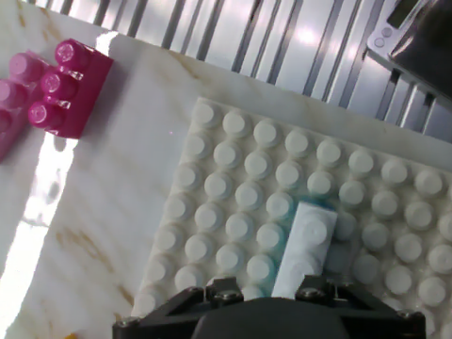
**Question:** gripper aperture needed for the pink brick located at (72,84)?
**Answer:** Approx. 0.056 m

